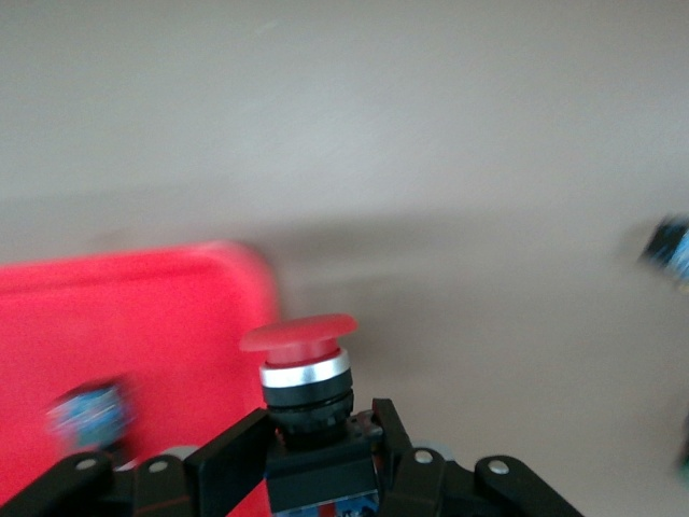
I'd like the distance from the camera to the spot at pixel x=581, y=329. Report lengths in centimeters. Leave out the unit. 31.8
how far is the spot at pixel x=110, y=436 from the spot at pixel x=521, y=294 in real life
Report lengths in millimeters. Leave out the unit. 315
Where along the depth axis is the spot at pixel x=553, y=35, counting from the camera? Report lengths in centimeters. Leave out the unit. 28.1
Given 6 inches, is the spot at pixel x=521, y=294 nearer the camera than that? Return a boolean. false
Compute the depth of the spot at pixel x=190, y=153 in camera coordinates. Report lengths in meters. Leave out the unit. 0.285
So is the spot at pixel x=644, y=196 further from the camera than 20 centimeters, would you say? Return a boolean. true
